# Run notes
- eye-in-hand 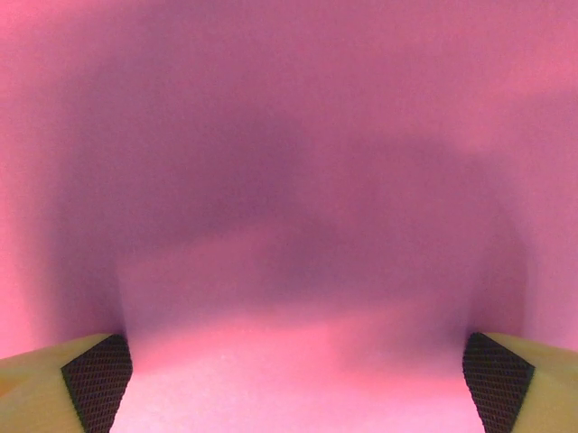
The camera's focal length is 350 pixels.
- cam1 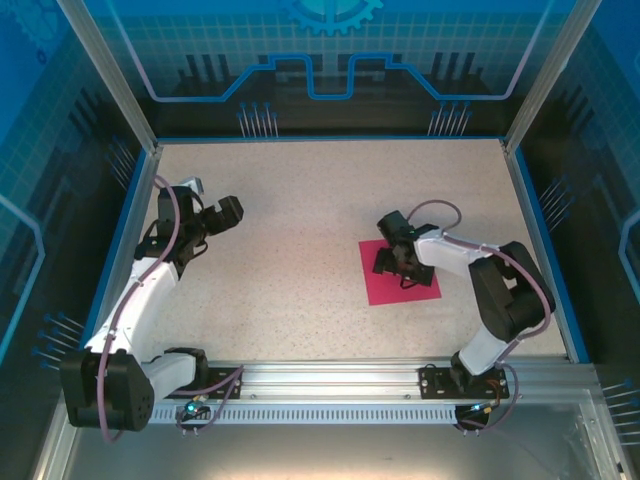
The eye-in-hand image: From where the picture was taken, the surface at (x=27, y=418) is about 61mm away.
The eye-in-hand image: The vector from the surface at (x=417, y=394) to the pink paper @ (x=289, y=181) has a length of 70mm.
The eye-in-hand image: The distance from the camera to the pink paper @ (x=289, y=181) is 85mm.
